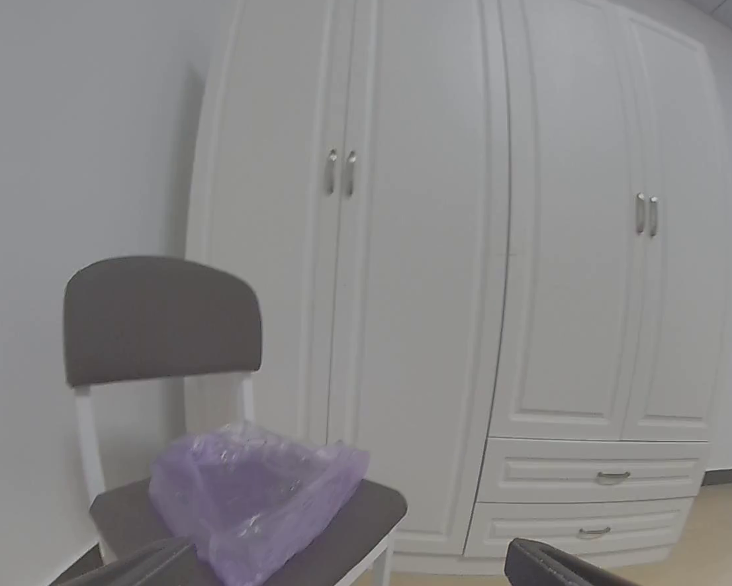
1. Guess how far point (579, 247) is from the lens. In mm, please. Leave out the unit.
783
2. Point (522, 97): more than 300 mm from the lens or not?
Yep.
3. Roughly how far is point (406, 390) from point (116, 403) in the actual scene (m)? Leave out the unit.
0.795
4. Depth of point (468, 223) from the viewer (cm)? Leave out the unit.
79.9
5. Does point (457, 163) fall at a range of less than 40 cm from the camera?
Nope.
